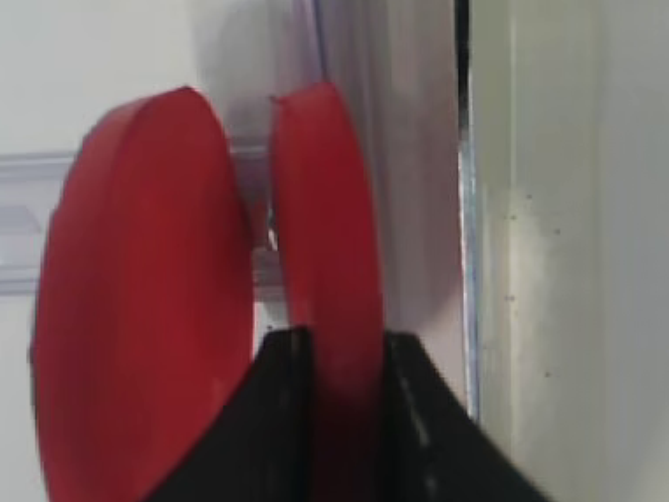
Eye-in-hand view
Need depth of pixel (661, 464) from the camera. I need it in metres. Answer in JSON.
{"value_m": 0.210}

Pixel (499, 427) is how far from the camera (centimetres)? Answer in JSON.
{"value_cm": 20.7}

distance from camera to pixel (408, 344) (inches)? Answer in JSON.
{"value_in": 4.5}

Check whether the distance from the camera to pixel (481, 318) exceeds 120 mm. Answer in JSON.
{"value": true}

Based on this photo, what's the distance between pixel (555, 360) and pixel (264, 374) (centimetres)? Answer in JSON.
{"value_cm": 11.0}

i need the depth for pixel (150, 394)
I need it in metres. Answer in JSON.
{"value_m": 0.122}

